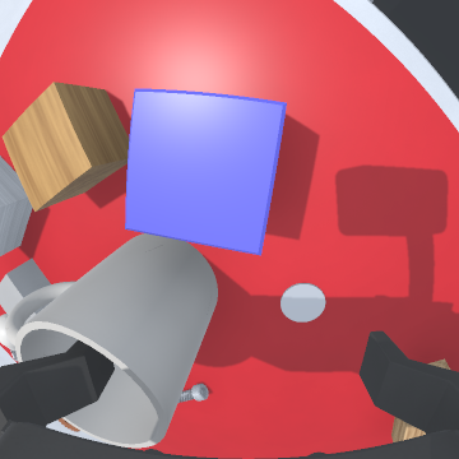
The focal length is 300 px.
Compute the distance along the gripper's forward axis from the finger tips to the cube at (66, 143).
2.0 centimetres
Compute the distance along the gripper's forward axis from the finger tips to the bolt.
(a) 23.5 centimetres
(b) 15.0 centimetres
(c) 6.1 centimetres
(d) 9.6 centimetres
c
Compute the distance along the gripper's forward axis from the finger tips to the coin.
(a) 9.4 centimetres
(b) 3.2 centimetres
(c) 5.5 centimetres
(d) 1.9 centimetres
c
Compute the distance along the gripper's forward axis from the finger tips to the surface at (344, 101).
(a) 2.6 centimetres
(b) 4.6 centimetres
b
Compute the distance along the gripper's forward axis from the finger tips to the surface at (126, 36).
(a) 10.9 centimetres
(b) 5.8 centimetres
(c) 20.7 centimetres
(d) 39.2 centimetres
b
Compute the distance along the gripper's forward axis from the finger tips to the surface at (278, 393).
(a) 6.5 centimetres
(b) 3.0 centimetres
a
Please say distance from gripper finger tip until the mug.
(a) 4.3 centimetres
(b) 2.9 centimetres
a
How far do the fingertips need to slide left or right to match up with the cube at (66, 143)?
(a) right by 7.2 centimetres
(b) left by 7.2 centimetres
b
